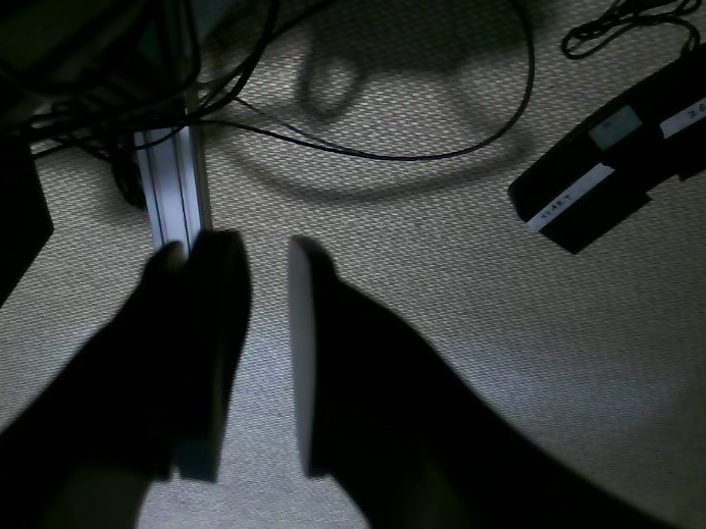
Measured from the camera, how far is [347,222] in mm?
685

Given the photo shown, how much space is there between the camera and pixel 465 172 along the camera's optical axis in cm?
66.7

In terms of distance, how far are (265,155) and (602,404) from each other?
59.9cm

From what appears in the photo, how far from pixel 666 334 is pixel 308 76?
1.853 ft

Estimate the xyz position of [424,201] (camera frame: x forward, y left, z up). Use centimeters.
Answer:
(67.9, -7.8, 7.2)

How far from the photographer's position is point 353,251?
708mm

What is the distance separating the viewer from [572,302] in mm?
762

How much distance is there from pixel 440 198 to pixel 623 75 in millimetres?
209

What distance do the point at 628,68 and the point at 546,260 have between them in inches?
8.73

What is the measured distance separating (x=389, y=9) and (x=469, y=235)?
27.5 cm

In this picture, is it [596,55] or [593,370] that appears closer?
[596,55]

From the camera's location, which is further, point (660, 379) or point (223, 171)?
point (660, 379)

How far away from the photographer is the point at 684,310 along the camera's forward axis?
77.4 cm

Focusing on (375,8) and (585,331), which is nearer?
(375,8)

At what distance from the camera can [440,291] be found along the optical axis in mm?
745

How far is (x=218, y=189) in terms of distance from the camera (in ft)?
2.098

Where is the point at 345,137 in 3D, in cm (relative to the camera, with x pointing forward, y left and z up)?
(63.4, 1.2, 14.0)

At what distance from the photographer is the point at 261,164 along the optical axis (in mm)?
631

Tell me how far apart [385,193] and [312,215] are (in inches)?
3.44

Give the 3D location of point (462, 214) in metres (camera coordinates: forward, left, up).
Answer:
(0.693, -0.123, 0.057)

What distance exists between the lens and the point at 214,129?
60.3 cm
